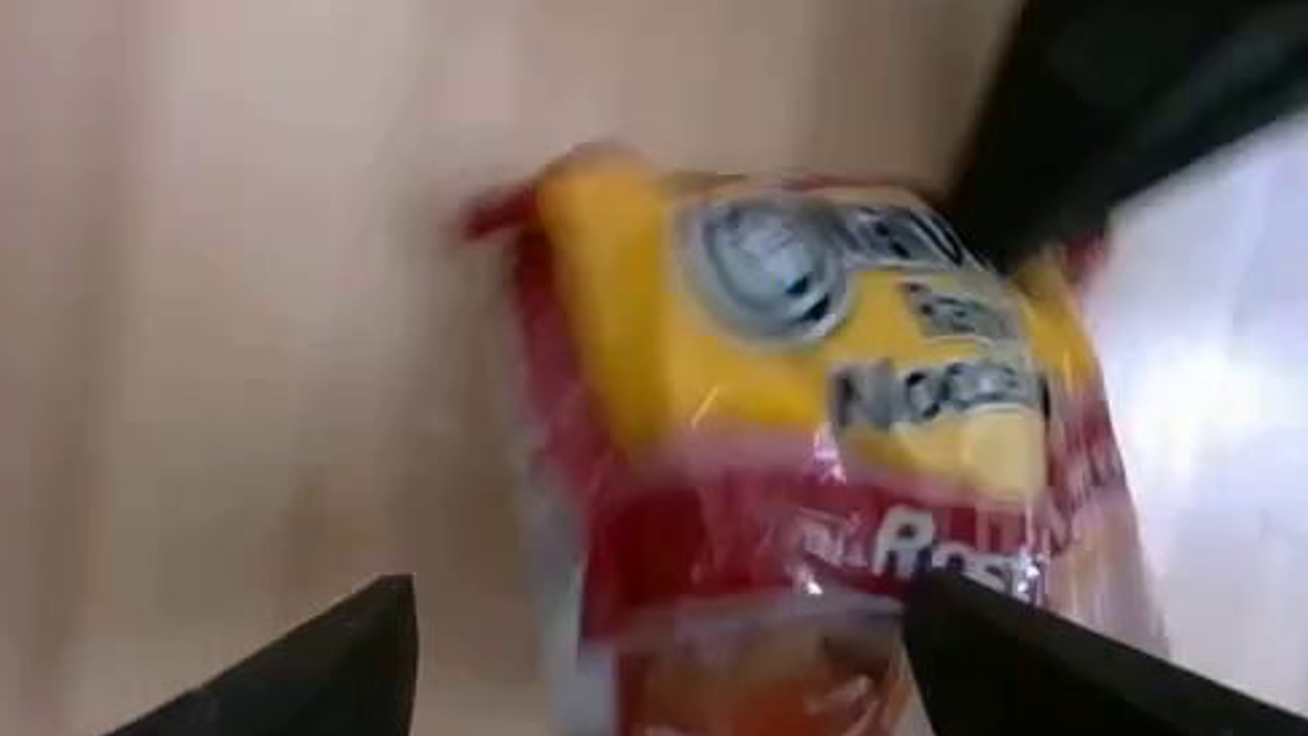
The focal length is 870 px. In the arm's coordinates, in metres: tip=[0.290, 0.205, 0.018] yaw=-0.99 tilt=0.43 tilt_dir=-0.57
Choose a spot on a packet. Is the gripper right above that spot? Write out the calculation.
Packet: pixel (804, 398)
Where the gripper would land: (670, 622)
Error right in the picture ≈ 0.018 m
Error up in the picture ≈ 0.027 m
Picture right, in the arm's axes = (cos(yaw), sin(yaw)) = (cos(-0.99), sin(-0.99)) = (0.549, -0.836)
Picture up, in the arm's axes = (-sin(yaw), cos(yaw)) = (0.836, 0.549)
Move = error right × picture right + error up × picture up = 0.018 × (0.549, -0.836) + 0.027 × (0.836, 0.549) = (0.032, 0.000) m
Target = tip + move = (0.290, 0.205) + (0.032, 0.000) = (0.322, 0.205) m
Length of the move = √(0.032² + 0.000²) = 0.032 m
Lined up (within 0.02 m)? 0.032 ≥ 0.02, so no
